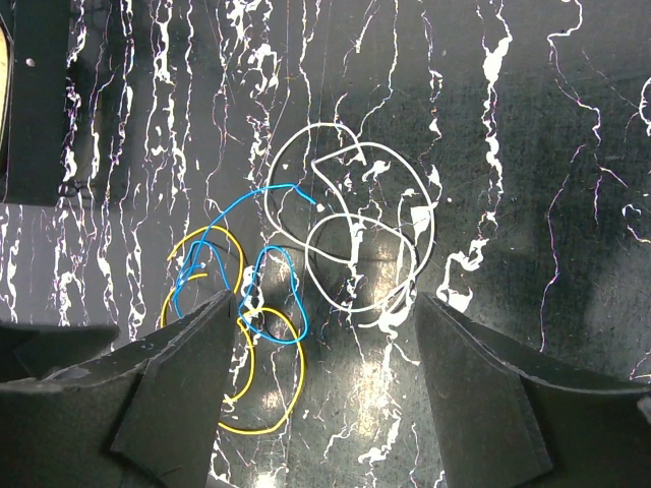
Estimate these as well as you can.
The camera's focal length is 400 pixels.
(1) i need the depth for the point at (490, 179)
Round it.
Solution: 10 inches
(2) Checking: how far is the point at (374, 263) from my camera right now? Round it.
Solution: 11 inches
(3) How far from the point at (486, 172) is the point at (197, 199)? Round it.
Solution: 10 inches
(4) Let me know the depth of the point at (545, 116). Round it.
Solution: 9 inches
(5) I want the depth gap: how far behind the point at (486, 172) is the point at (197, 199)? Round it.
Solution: 5 inches
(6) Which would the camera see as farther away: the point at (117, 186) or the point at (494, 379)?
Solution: the point at (117, 186)
